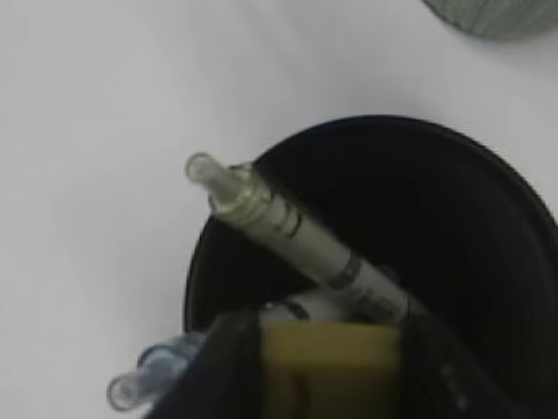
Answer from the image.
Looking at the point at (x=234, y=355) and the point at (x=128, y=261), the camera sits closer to the point at (x=234, y=355).
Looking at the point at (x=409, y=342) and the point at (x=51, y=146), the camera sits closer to the point at (x=409, y=342).
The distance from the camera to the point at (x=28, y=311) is 28 cm.
